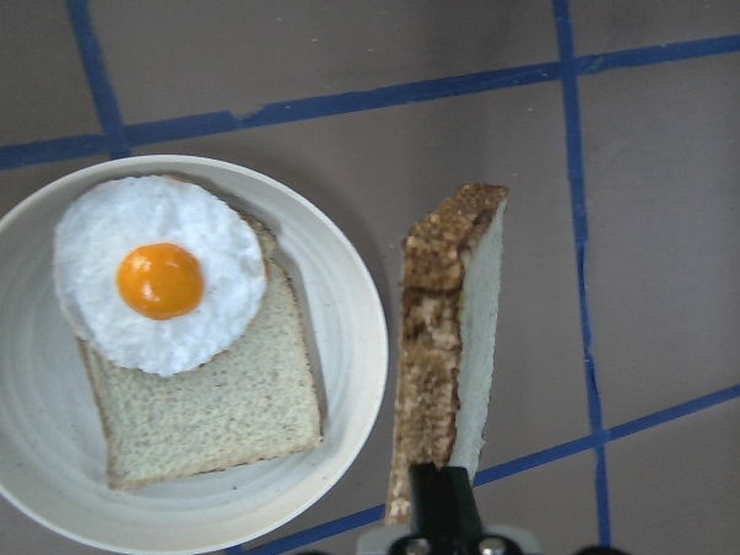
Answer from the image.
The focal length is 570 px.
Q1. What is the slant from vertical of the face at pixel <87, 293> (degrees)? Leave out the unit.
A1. 76

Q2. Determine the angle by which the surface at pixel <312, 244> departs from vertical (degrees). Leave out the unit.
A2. 39

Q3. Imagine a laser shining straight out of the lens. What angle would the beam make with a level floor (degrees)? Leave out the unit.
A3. 72

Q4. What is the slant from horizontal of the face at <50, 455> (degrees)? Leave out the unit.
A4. 35

